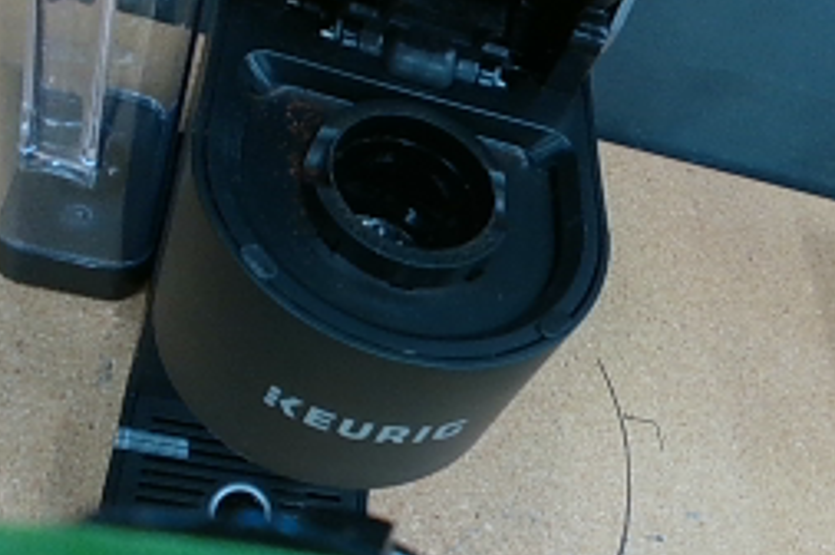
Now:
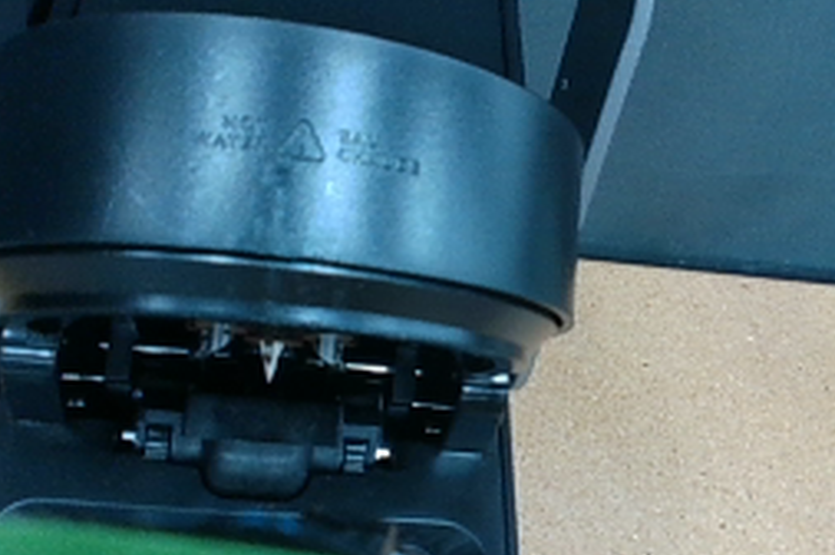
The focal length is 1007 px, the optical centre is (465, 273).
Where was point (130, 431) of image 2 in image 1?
[328, 30]
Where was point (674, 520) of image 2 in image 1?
[621, 337]
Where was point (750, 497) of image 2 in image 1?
[683, 329]
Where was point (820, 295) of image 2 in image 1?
[750, 186]
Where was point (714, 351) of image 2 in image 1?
[661, 216]
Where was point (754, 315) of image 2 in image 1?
[695, 193]
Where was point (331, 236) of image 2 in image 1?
out of view
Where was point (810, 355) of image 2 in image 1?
[739, 230]
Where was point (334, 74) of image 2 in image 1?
out of view
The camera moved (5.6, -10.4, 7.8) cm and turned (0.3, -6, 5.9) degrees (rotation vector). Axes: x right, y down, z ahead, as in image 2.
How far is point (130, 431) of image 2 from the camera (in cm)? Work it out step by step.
Match in image 1: (328, 30)
Lens distortion: small
Corrected for the turn = (328, 30) rotated by (-0.3, 6, -5.9) degrees = (411, 48)
Shift in y = 48 - 431 = -383 px
Pixels from centre = 48 - 273 = -225 px
Depth = (focal length × move down - pixels from centre × move ahead) / shift = (1007 × (-10.4) - (-225) × 7.8) / (-383) = (-10472.8 - (-1755)) / (-383) = -8717.8 / (-383) = 22.8 cm
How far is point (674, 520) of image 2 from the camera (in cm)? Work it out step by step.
Match in image 1: (621, 337)
Lens distortion: small
Corrected for the turn = (621, 337) rotated by (-0.3, 6, -5.9) degrees = (737, 322)
Shift in y = 322 - 520 = -198 px
Pixels from centre = 322 - 273 = 49 px
Depth = (focal length × move down - pixels from centre × move ahead) / shift = (1007 × (-10.4) - 49 × 7.8) / (-198) = (-10472.8 - 382.2) / (-198) = -10855 / (-198) = 54.8 cm
